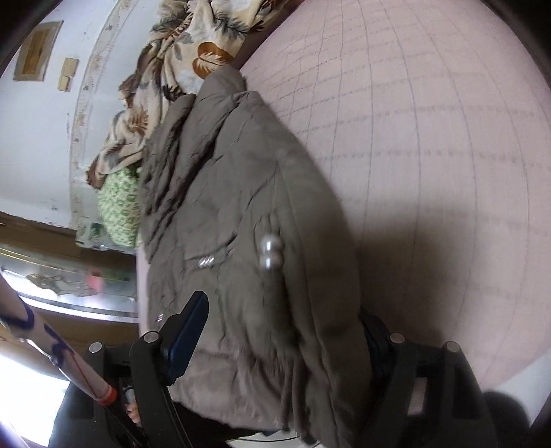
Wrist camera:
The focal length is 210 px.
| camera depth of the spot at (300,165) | 13 centimetres |
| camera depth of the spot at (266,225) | 13 centimetres |
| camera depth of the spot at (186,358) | 7 centimetres |
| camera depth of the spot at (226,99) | 26 centimetres |
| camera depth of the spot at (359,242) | 13 centimetres |
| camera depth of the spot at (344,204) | 14 centimetres |
